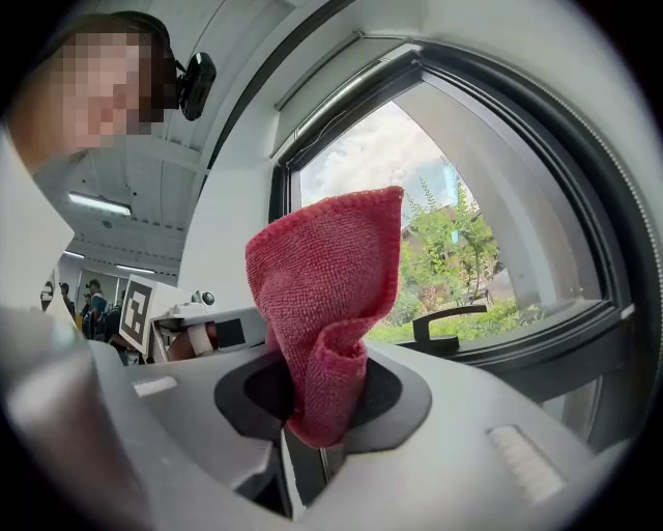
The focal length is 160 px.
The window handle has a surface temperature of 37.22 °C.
Determine the distance from the surface at x=271, y=173 to the cloth located at x=323, y=302. [millimeters] Return JSON.
Answer: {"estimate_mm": 731}
Is the camera closer to the surface at x=225, y=257 than to the surface at x=369, y=236? Return JSON.
Answer: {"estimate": false}
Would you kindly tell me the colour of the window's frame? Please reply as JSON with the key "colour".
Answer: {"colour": "black"}
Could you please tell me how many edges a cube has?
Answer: A cube has twelve edges.
Identify whichever of the cloth located at x=323, y=302 and the surface at x=271, y=173 lies farther from the camera. Return JSON.
Answer: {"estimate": "surface at x=271, y=173"}
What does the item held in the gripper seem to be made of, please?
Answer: Terry-like or microfibre fabric
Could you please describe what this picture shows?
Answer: A gripper holds up a folded reddish-pink cloth in front of a dark-framed window, with a person whose face is pixelated at the upper left and greenery outside.
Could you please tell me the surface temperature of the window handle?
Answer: 37.22 °C
Looking at this photo, would you say the surface at x=292, y=143 is nearer to the camera than the surface at x=393, y=231? Return JSON.
Answer: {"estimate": false}
